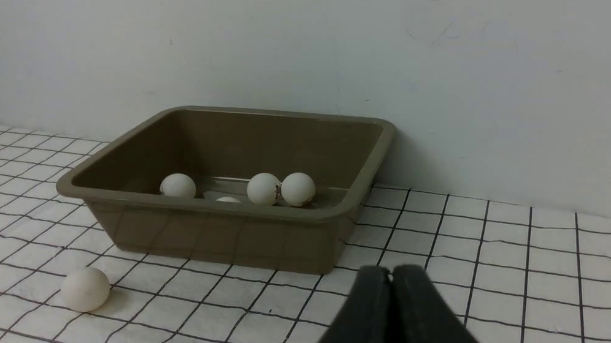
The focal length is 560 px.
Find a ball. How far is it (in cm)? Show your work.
Position in the image: (86, 283)
Edges: (77, 270), (92, 310)
Size in the image = sqrt((92 - 77)^2 + (310 - 270)^2) = 43 px
Actual size: about 3.9 cm
Distance from the camera = focal length * actual size / size in the image = 560 * 3.9 / 43 = 50.8 cm
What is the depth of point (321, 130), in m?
0.674
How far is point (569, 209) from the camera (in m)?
0.634
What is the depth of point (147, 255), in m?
0.590
